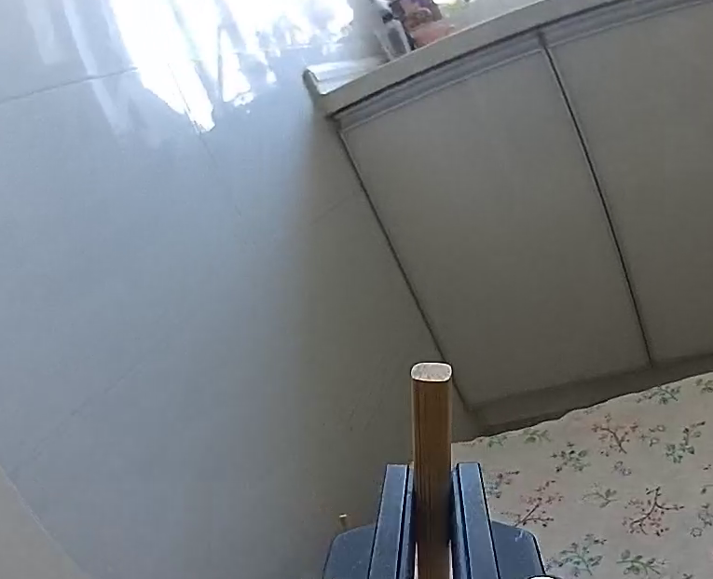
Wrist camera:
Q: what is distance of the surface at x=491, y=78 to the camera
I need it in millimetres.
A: Approximately 895 mm.
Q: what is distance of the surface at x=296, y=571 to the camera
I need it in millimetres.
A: Approximately 645 mm.
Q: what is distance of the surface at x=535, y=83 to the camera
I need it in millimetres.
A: Approximately 870 mm.
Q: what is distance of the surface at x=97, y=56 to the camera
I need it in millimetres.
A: Approximately 596 mm.
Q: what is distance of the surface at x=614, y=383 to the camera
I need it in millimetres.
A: Approximately 1034 mm.
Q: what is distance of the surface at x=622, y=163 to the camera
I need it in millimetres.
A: Approximately 864 mm.
